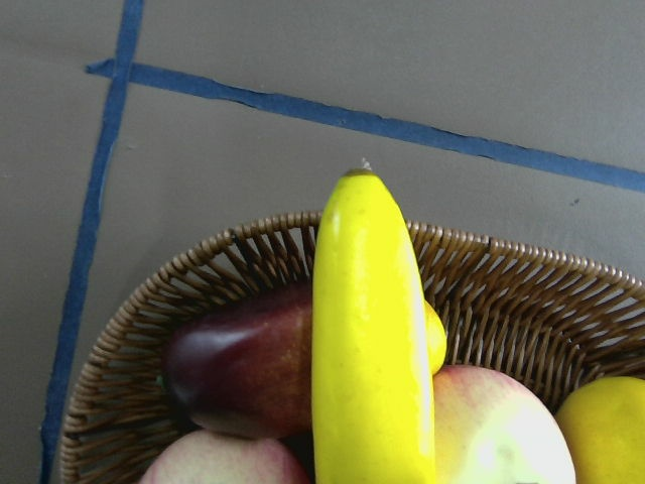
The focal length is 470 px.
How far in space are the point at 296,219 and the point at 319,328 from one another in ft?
0.176

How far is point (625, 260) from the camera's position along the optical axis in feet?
0.807

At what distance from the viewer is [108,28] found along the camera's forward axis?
0.232 metres

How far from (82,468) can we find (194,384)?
0.231 ft

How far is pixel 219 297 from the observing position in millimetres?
221

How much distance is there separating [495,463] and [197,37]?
0.231 meters

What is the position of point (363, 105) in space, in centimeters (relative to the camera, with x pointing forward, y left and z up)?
(23.8, -2.0, 6.9)

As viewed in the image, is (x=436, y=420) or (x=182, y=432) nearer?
(x=436, y=420)

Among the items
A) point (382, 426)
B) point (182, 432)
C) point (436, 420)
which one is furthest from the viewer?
point (182, 432)

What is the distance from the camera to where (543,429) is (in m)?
0.181

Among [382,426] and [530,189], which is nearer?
[382,426]

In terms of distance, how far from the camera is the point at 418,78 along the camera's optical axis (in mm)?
238

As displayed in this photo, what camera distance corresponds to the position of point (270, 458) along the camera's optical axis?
19.0 centimetres

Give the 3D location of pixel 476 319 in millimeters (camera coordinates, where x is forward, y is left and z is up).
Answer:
(239, -78, -40)

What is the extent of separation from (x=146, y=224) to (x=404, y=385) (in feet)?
0.513

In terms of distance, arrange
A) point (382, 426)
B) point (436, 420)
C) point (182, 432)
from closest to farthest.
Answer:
point (382, 426)
point (436, 420)
point (182, 432)

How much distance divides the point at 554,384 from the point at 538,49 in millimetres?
173

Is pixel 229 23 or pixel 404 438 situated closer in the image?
pixel 404 438

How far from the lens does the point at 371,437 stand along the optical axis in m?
0.144

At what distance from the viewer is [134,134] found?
23.5 cm

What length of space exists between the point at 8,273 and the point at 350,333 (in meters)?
0.191

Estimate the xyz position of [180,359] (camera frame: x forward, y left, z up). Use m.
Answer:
(0.189, 0.058, -0.048)

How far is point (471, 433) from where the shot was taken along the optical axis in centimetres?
17.4
